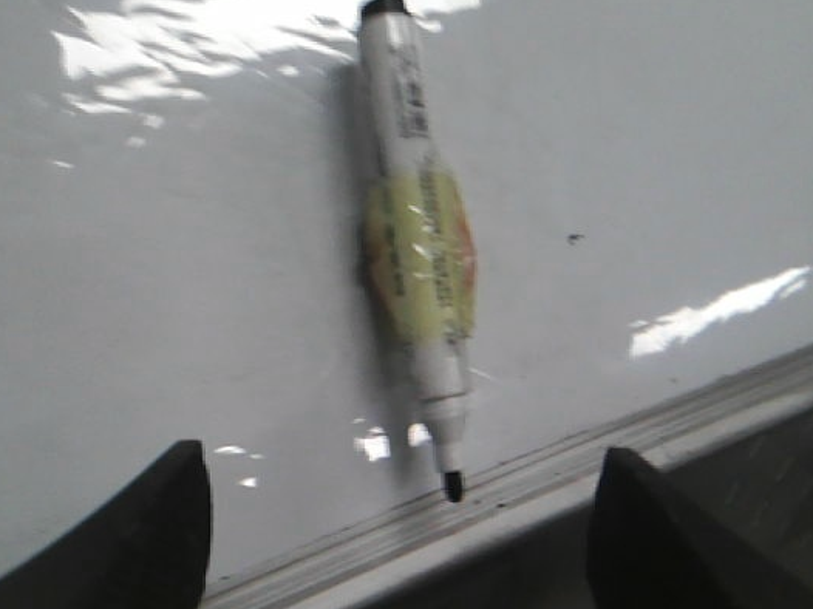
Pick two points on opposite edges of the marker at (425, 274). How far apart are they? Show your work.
True span ≈ 10.7 cm
Endpoints: (360, 14), (463, 425)
Span in the image = √((463 - 360)² + (425 - 14)²) = 424 px
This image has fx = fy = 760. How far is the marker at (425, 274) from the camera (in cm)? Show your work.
Distance = focal length · true span / span in the image = 760 · 10.7 / 424 = 19.2 cm
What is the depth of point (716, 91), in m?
0.253
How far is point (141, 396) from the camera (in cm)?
18.6
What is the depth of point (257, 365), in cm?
19.5
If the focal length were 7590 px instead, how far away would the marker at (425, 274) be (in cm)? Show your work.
Distance = focal length · true span / span in the image = 7590 · 10.7 / 424 = 191.5 cm
